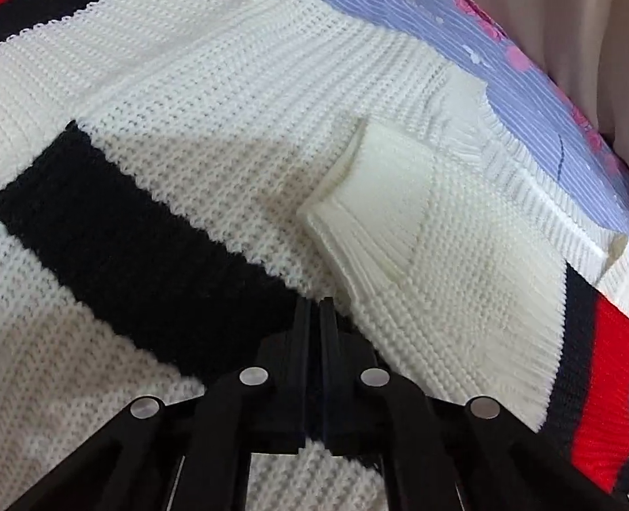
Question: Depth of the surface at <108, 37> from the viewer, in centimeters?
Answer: 12.1 cm

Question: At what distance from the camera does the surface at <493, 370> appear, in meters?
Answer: 0.137 m

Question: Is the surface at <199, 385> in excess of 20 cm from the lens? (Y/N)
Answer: N

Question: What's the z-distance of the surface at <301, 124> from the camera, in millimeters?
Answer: 140 mm

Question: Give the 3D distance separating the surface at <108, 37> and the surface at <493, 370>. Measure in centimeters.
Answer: 23.5 cm

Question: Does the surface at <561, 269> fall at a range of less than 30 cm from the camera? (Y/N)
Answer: Y

